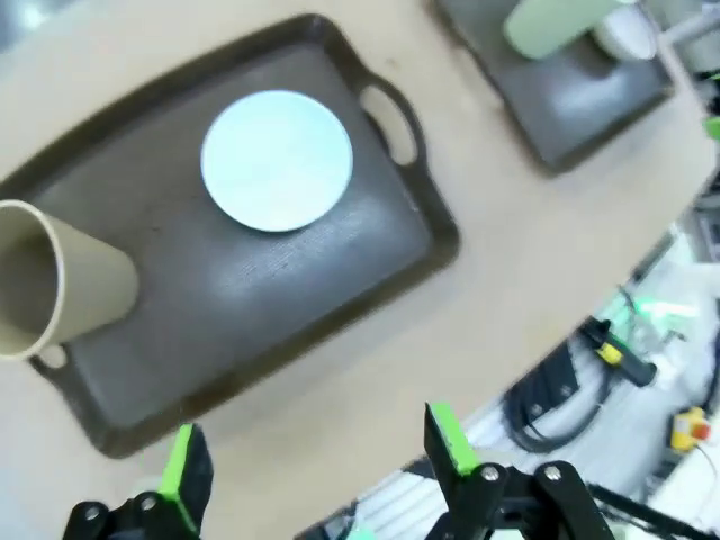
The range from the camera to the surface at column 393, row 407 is 37.5 centimetres.
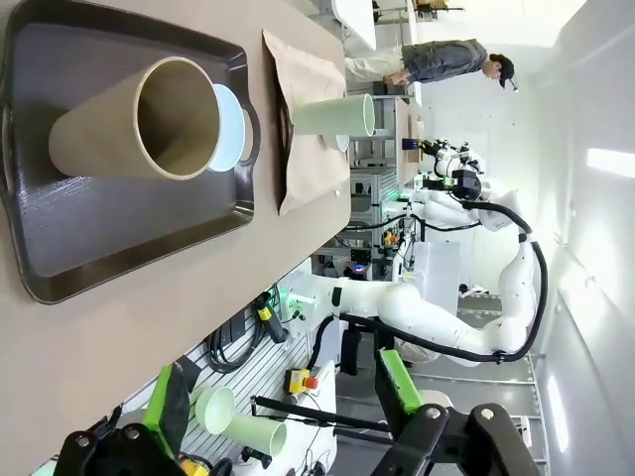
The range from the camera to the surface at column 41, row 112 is 25.3 centimetres.
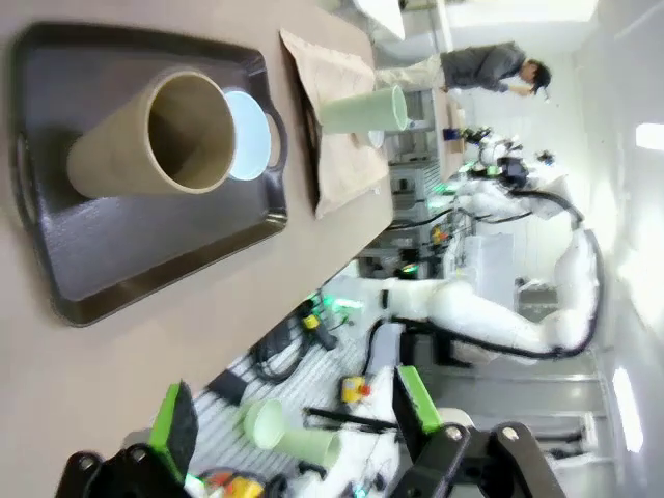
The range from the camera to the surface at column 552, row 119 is 393.5 centimetres.
